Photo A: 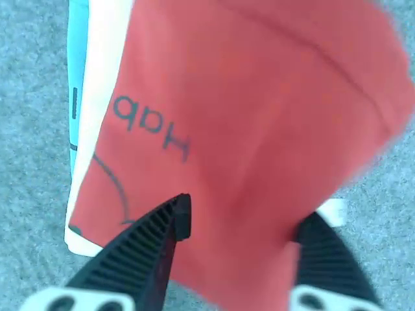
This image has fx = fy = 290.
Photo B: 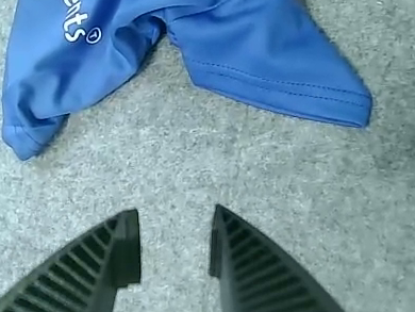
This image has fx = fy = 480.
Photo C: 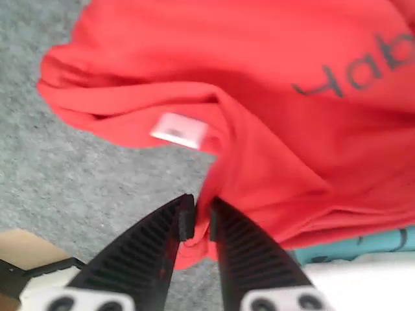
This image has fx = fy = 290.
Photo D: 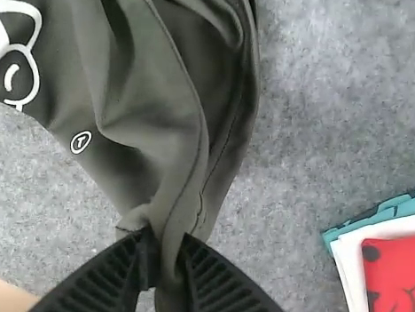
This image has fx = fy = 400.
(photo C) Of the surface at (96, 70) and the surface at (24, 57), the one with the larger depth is the surface at (24, 57).
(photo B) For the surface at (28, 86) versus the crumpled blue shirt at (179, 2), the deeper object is the surface at (28, 86).
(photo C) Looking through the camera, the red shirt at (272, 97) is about 5.5 in away.
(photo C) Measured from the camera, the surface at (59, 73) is 4.6 in away.
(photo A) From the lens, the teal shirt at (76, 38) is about 6.3 in away.
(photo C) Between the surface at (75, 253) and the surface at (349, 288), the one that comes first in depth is the surface at (349, 288).
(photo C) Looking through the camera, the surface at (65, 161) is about 7.5 in away.
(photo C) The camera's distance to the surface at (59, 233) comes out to 8.6 in.
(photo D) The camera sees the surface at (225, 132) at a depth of 8.3 in.
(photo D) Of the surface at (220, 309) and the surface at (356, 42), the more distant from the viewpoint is the surface at (356, 42).
